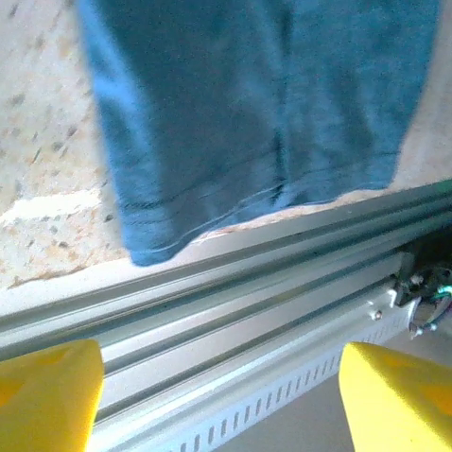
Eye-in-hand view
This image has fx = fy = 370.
In the end effector's frame, the blue cloth @ [246, 109]'s up/down displacement from the approach line is four centimetres up.
The side offset from the fingertips to the blue cloth @ [246, 109] works out to one centimetre to the right.
The fingertips would draw level with the blue cloth @ [246, 109] after a forward move of ten centimetres.
